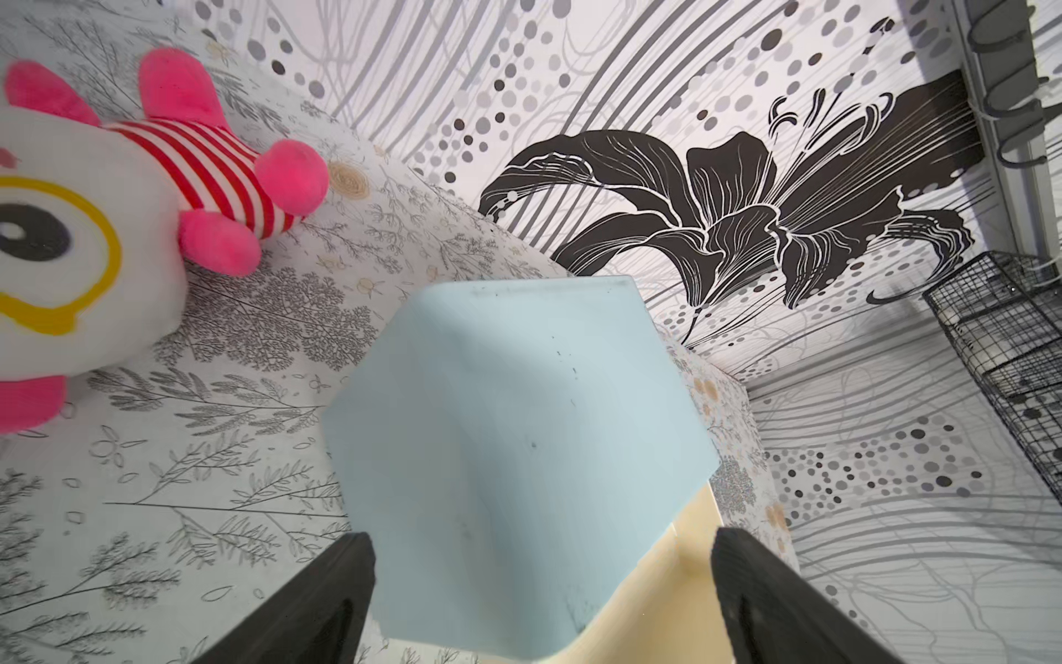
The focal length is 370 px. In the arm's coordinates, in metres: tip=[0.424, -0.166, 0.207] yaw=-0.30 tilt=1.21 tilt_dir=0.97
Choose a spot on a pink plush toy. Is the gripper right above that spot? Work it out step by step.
Pink plush toy: pixel (238, 185)
Going straight down, the gripper lands at: (329, 593)
Gap right in the image ≈ -0.125 m
Gap up in the image ≈ 0.180 m
Image right, in the arm's axes = (cos(yaw), sin(yaw)) = (cos(-0.30), sin(-0.30)) = (0.955, -0.296)
Image up, in the arm's axes = (-sin(yaw), cos(yaw)) = (0.296, 0.955)
Move = gap right × image right + gap up × image up = -0.125 × (0.955, -0.296) + 0.180 × (0.296, 0.955) = (-0.066, 0.209) m
Goal = tip + move = (0.424, -0.166) + (-0.066, 0.209) = (0.358, 0.043) m
Length of the move = √((-0.066)² + 0.209²) = 0.219 m
Lined up (within 0.02 m)? 0.219 ≥ 0.02, so no
